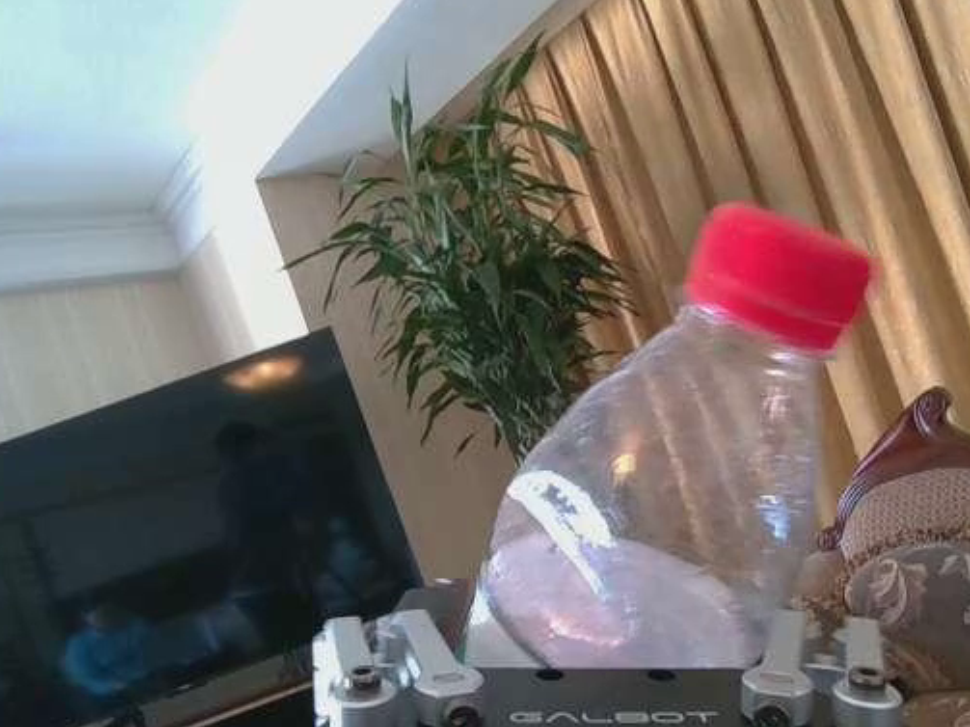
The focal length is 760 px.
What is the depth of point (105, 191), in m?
2.851
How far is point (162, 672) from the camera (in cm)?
230.1
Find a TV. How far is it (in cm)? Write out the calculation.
Location: (141, 548)
Opposite edges: (90, 414), (186, 686)
Apparent size = sqrt((186 - 90)^2 + (686 - 414)^2) = 288 px
Actual size ≈ 88.8 cm
Depth = focal length * actual size / apparent size = 760 * 88.8 / 288 = 234.3 cm
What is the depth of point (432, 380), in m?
2.705
